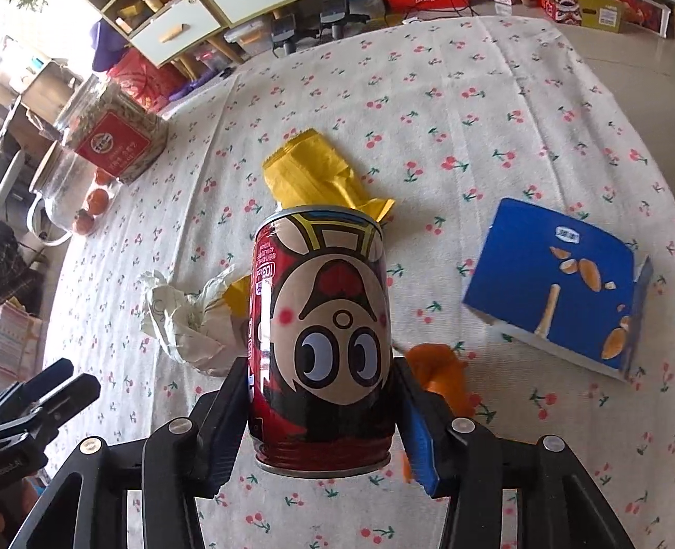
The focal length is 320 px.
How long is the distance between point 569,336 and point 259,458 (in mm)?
140

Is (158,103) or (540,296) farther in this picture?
(158,103)

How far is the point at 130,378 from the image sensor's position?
234 mm

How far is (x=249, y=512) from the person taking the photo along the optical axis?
6.32 inches

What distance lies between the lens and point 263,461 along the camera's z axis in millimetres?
86

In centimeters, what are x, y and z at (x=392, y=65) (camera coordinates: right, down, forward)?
(5.4, -19.6, 25.1)

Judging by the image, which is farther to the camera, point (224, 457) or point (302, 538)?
point (302, 538)

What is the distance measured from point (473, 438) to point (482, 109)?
22.4 cm

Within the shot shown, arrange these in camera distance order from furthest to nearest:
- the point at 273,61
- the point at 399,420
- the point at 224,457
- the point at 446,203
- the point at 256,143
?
1. the point at 273,61
2. the point at 256,143
3. the point at 446,203
4. the point at 399,420
5. the point at 224,457

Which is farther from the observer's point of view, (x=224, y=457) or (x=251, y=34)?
(x=251, y=34)

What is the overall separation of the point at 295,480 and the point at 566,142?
0.928 feet

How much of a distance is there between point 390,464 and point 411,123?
229 millimetres

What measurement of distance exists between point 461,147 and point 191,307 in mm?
217

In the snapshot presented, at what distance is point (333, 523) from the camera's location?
143 mm

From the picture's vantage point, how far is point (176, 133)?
13.84 inches

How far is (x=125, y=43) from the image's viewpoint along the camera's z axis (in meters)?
0.87

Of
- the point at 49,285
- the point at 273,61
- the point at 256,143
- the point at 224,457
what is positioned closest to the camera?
the point at 224,457

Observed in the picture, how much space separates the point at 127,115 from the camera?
0.29m

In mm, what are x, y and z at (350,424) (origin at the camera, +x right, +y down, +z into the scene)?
(4, 44, 86)

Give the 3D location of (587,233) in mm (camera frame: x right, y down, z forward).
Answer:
(133, -23, 131)

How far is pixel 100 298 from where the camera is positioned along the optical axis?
29.8 centimetres

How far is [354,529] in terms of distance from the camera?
0.452 feet

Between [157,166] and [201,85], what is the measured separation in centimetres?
110.1
